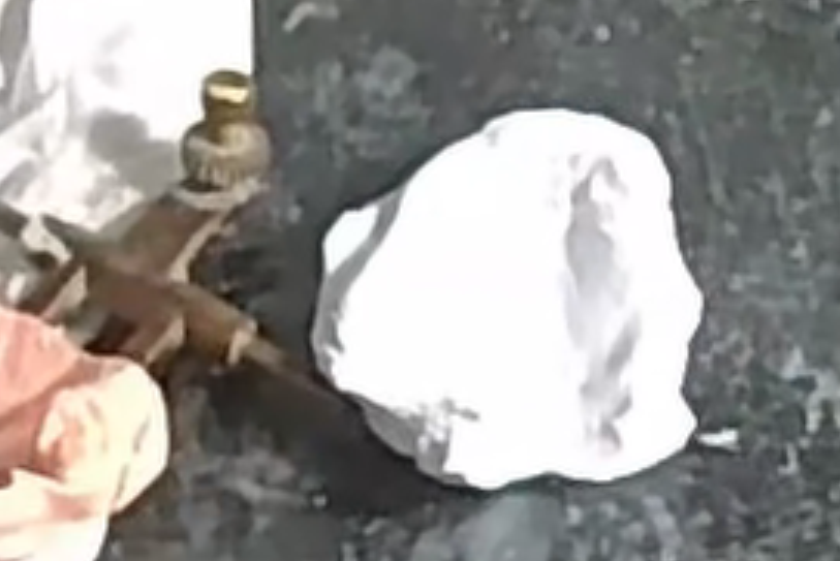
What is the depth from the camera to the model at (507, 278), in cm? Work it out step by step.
Opposite edges: (315, 300), (702, 300)
Physical size across the view ≈ 6.0 cm
Size in pixels = 702 - 315 = 387 px
Focal length ≈ 2160 px
Distance from the camera = focal length × physical size / size in pixels = 2160 × 6.0 / 387 = 33.5 cm
